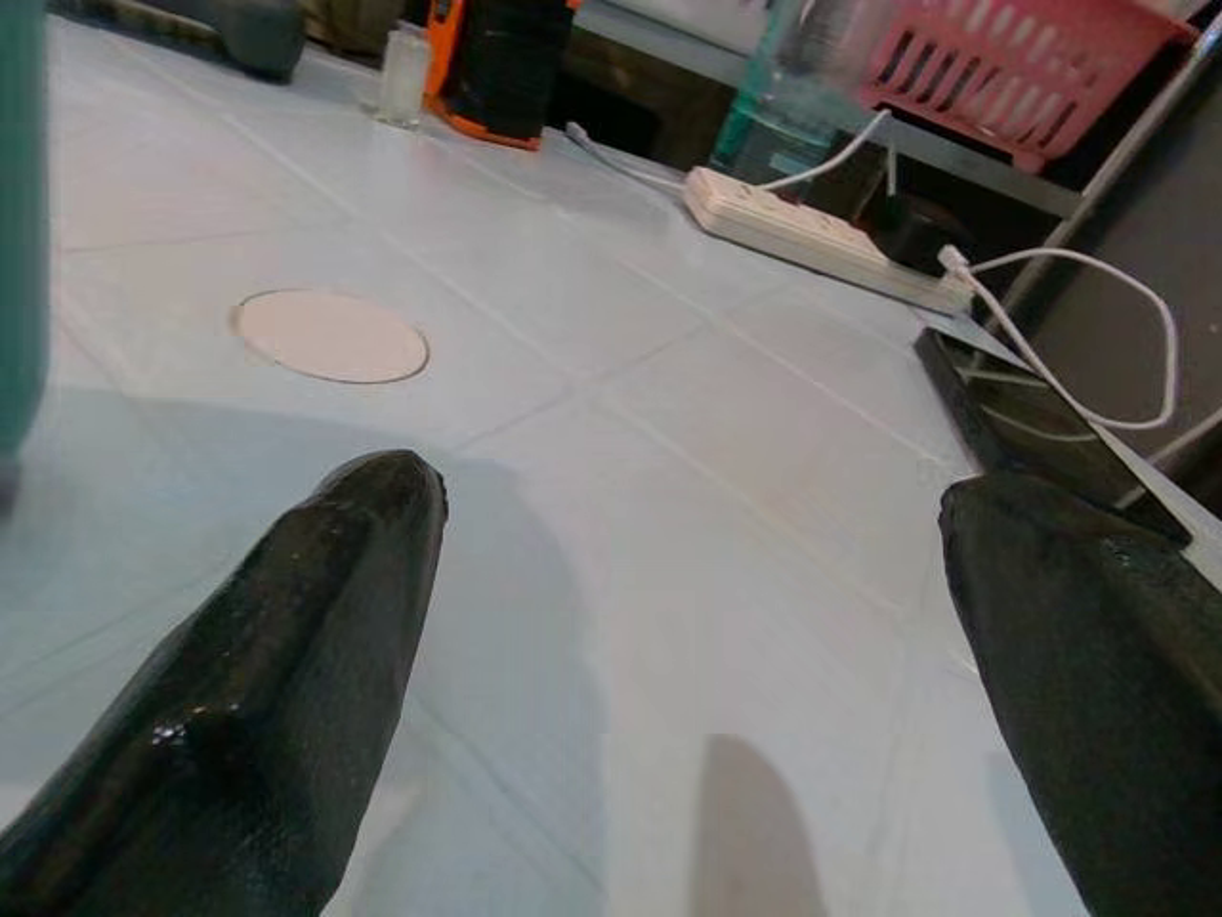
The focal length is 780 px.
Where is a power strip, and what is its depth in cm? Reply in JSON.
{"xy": [821, 218], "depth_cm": 50.3}
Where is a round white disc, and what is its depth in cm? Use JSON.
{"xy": [329, 335], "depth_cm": 20.7}
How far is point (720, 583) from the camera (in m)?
0.177
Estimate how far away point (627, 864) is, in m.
0.111
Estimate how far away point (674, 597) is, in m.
0.167
